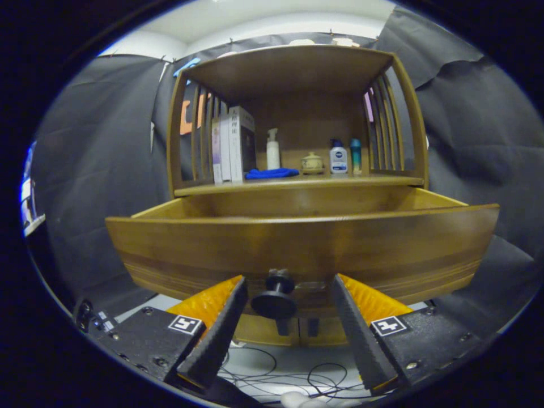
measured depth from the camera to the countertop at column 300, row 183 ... 0.306m.
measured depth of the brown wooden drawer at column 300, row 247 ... 0.135m.
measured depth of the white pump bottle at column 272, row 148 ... 0.604m.
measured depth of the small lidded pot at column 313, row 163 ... 0.559m.
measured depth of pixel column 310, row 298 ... 0.148m.
